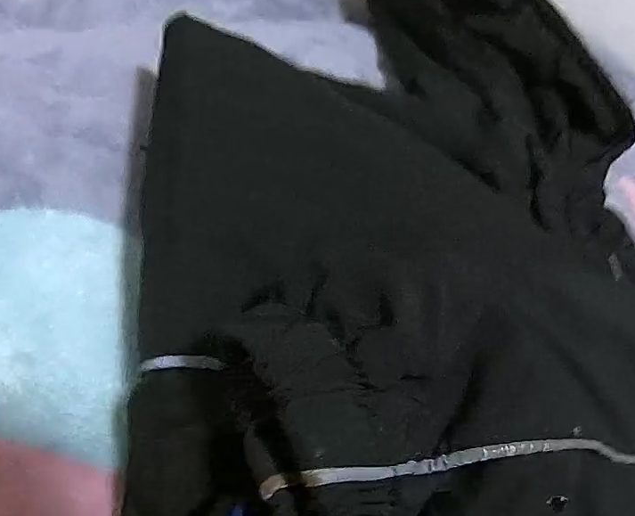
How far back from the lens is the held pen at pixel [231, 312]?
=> not in frame
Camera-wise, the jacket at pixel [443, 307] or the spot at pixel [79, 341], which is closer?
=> the spot at pixel [79, 341]
